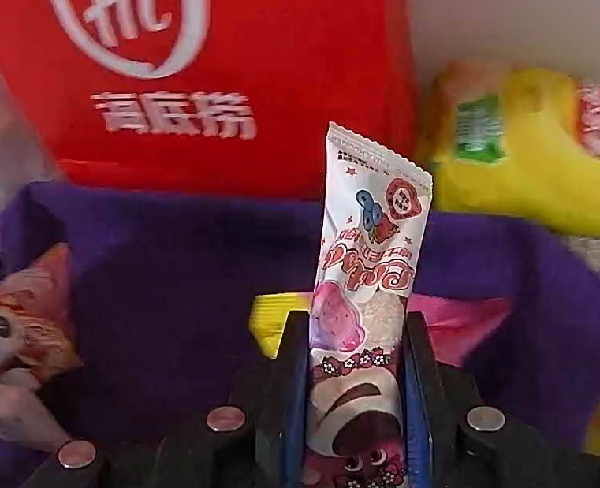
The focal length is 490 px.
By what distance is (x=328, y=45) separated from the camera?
0.175m

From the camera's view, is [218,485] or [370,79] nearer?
[218,485]

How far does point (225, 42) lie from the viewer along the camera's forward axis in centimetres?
18.6

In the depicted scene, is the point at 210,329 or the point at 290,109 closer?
the point at 290,109

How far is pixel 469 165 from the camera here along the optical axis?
0.235 m

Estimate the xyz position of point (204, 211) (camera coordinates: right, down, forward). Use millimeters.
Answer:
(-53, -17, 268)

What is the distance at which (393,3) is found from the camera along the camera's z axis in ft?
0.579

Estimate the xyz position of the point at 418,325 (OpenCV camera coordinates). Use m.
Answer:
(0.027, 0.019, 0.109)

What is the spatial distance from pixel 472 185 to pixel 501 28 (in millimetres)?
128

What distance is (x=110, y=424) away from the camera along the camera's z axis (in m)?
0.231

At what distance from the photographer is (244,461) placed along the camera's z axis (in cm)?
7.9

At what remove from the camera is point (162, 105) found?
0.746ft

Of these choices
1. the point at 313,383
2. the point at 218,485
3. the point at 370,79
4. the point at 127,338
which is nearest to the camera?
the point at 218,485

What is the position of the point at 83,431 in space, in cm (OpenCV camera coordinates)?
(-11.8, 10.2, 23.0)

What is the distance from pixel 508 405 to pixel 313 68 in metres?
0.158

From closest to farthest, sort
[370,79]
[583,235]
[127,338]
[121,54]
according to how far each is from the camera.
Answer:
1. [370,79]
2. [121,54]
3. [583,235]
4. [127,338]

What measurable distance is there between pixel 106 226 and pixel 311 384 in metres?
0.239

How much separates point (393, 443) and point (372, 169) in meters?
0.062

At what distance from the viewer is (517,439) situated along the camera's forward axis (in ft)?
0.237

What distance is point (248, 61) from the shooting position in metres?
0.192

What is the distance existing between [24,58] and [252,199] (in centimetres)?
15.4

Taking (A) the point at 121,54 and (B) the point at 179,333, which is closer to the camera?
(A) the point at 121,54

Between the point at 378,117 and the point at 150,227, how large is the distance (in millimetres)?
160
